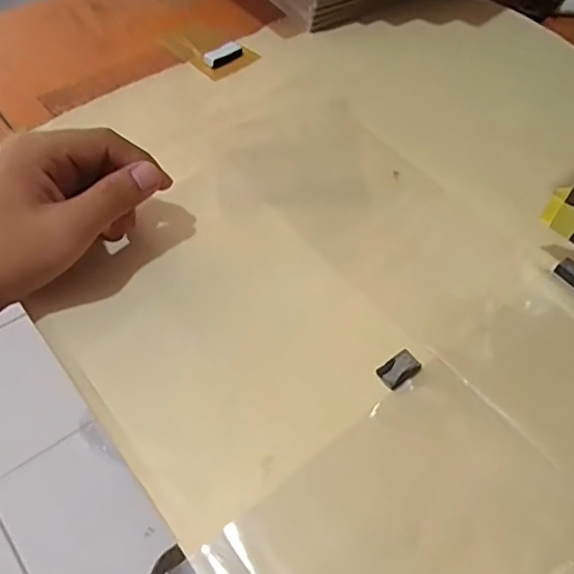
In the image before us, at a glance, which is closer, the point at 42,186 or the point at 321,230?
the point at 42,186

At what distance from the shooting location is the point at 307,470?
29.3 centimetres

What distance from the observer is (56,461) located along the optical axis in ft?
3.878

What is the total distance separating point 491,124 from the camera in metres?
0.454

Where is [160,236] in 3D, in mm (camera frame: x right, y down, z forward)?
(-80, -32, 375)

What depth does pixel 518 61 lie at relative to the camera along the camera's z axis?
494mm

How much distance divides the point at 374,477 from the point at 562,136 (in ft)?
0.981

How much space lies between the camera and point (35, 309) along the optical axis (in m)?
0.351

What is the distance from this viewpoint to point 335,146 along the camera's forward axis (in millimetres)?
428

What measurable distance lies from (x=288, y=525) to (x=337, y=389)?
7.4 centimetres

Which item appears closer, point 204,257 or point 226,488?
point 226,488

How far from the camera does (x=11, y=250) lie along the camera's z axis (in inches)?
11.74

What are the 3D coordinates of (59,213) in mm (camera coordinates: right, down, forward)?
(-118, -38, 310)

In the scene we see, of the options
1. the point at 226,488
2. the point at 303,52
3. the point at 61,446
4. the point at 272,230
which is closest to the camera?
the point at 226,488

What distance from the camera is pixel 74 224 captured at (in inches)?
12.17

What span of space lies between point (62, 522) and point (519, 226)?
41.63 inches

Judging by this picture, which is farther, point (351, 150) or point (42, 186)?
point (351, 150)

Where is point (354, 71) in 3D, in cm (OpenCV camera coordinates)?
(5.4, -17.5, 48.3)

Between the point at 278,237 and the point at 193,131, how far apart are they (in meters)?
0.112

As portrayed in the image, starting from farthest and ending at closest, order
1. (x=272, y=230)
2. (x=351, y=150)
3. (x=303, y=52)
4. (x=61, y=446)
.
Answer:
1. (x=61, y=446)
2. (x=303, y=52)
3. (x=351, y=150)
4. (x=272, y=230)

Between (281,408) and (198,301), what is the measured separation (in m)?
0.082

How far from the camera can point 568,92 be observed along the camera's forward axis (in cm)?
46.6

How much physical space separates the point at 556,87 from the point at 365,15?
0.184 meters
